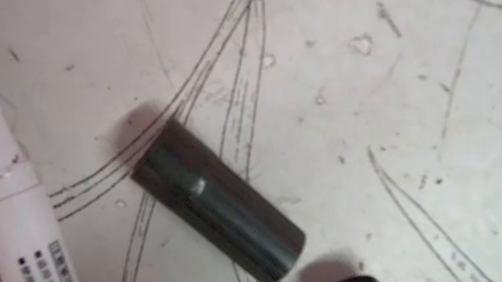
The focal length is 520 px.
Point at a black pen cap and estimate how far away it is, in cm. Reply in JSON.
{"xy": [188, 179], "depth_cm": 9.8}
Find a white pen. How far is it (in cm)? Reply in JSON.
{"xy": [22, 231], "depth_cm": 9.8}
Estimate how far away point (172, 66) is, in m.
0.107
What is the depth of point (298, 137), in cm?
10.9
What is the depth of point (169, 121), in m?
0.102
